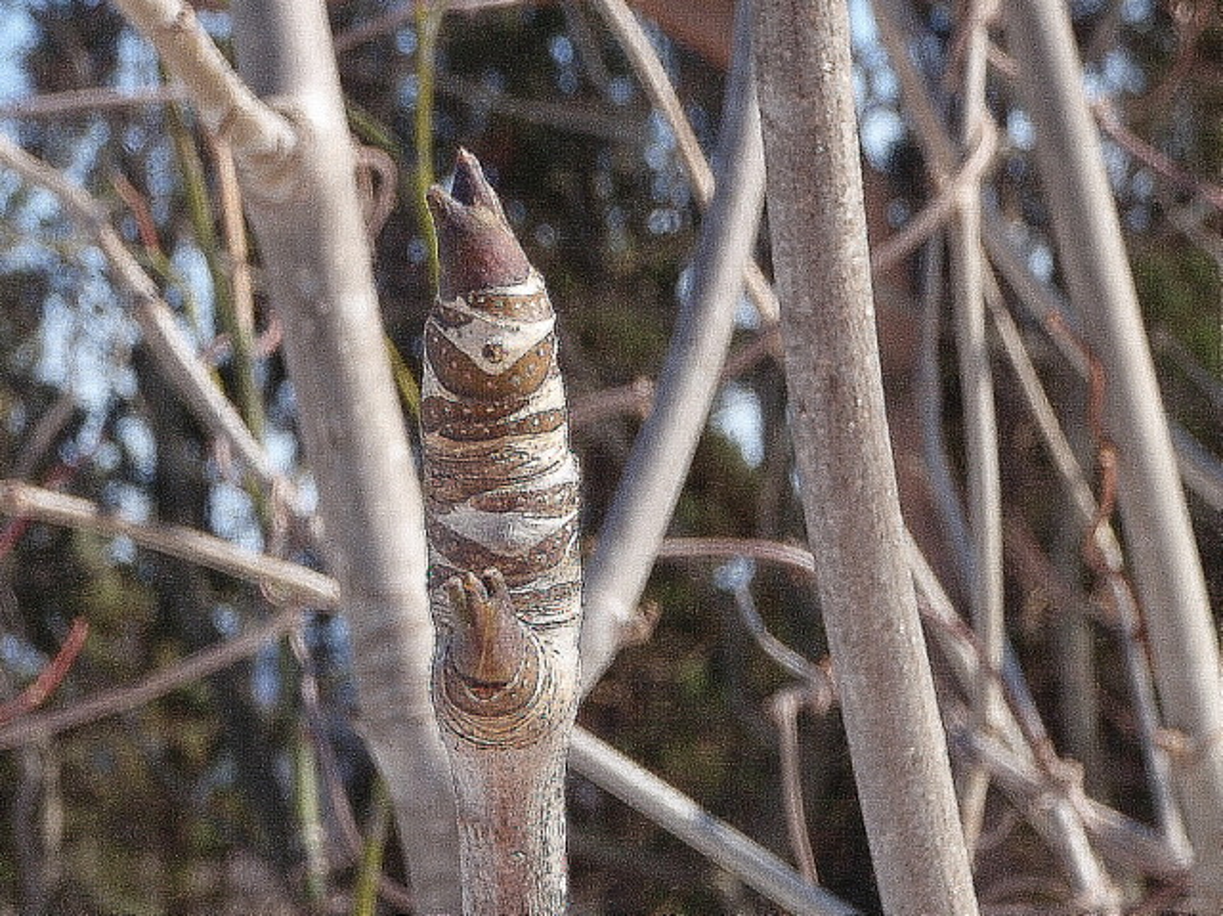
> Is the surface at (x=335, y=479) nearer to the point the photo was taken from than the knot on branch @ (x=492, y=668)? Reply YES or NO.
NO
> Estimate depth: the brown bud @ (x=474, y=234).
Approx. 19.5 cm
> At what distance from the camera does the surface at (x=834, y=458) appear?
Approx. 22.3 cm
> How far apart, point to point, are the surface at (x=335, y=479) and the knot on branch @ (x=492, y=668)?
Approx. 7.4 cm
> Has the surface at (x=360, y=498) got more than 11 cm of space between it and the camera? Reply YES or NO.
YES
